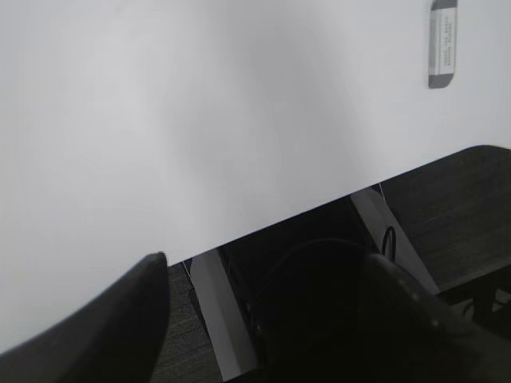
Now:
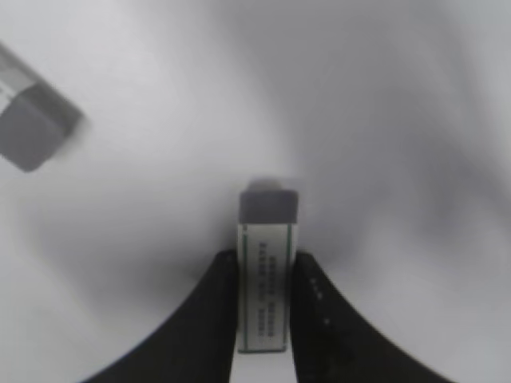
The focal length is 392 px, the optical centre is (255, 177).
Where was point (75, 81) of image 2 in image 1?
out of view
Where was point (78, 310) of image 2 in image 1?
[344, 39]
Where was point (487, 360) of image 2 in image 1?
[508, 124]
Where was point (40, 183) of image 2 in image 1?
out of view
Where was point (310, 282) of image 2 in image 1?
on the gripper
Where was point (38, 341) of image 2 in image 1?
[320, 52]
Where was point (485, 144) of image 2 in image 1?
out of view
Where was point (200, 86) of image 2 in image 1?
out of view
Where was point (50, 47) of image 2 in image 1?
out of view
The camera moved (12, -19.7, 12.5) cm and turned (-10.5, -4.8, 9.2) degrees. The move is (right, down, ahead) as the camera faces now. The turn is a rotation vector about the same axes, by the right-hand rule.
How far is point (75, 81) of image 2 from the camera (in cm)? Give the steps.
In image 1: out of view, so can't triangulate
Estimated depth ≈ 9.5 cm
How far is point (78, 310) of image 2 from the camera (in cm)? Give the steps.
In image 1: (344, 39)
Lens distortion: small
Without the rotation = (344, 39) rotated by (10.5, 4.8, -9.2) degrees = (357, -70)
Parallax in y = -70 - 310 = -380 px
Pixels from centre = -70 - 177 = -247 px
Depth = (focal length * move down - pixels from centre * move ahead) / parallax = (392 * (-19.7) - (-247) * 12.5) / (-380) = (-7722.4 - (-3087.5)) / (-380) = -4634.9 / (-380) = 12.2 cm
